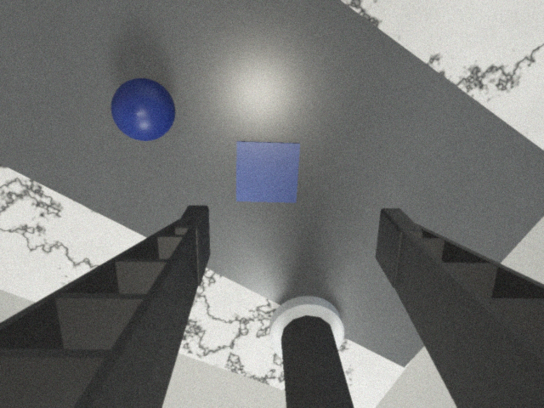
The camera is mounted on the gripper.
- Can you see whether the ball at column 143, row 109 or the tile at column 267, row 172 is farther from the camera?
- Farther: the tile
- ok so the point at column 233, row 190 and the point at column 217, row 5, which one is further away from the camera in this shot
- It's the point at column 233, row 190.
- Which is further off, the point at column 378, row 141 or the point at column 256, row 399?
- Farther: the point at column 256, row 399
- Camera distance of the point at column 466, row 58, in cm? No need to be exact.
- 38 centimetres or so.
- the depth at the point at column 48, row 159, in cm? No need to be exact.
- 40 centimetres, roughly.
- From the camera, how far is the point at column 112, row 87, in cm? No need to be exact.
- The point at column 112, row 87 sits about 38 centimetres away.
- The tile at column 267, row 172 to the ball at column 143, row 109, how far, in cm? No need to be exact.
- Just about 14 centimetres.
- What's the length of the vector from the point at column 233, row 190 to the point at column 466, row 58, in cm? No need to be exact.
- About 27 centimetres apart.
